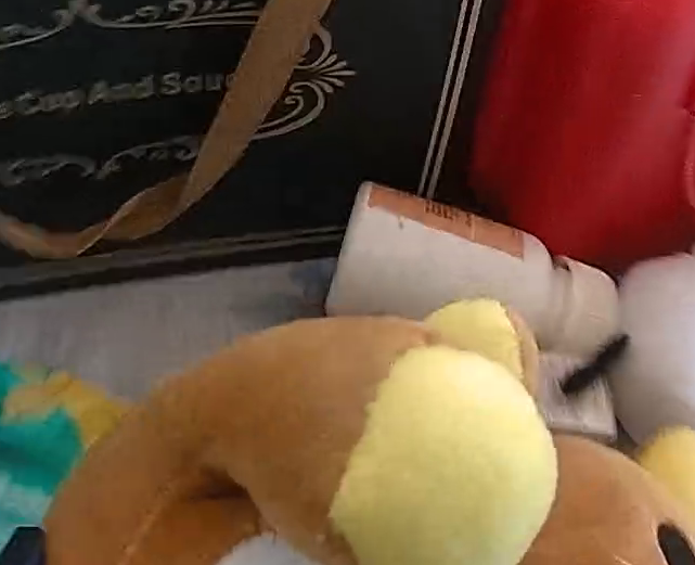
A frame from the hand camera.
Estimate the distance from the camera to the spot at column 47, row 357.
I'd say 22.7 cm.
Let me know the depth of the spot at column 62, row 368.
22.5 cm, roughly.
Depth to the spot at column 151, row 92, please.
Maybe 19.2 cm.
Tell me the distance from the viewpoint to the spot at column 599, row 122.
I'd say 21.5 cm.
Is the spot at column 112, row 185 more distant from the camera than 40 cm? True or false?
false
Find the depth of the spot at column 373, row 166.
24.8 cm.
